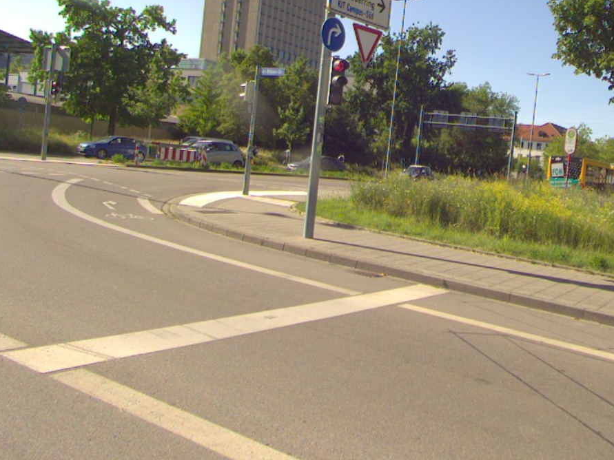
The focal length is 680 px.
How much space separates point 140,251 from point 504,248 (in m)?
6.48

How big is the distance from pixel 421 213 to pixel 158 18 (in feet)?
151

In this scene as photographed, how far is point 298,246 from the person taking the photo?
37.3 ft

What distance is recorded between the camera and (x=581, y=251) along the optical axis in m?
12.6

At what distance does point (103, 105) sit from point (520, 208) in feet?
142

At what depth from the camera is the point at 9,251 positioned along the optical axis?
8758mm

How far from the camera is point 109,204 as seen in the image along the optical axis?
1546cm

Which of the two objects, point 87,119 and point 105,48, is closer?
point 105,48

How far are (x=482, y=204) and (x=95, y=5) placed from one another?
4570 centimetres

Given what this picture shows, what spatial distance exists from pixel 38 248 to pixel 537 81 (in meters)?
69.0

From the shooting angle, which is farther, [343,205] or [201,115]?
[201,115]

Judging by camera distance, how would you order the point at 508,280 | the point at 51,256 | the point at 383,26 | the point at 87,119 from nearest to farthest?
the point at 51,256, the point at 508,280, the point at 383,26, the point at 87,119

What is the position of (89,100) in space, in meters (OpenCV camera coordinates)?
(-15.84, -9.26, 51.66)

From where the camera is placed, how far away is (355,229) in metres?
14.2

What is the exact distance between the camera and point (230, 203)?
1758 cm

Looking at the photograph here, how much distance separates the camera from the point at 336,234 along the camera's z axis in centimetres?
1314

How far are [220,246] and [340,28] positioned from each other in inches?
167

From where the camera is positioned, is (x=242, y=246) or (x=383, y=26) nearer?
(x=242, y=246)

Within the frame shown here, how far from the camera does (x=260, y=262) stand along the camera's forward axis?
10.1 m

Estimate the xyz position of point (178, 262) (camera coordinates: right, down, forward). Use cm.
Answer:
(-167, 40, 936)

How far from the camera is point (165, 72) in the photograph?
180 feet

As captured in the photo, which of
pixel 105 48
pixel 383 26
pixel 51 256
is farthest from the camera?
pixel 105 48

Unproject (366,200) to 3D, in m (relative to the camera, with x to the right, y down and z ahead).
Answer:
(1.45, -0.70, 16.43)
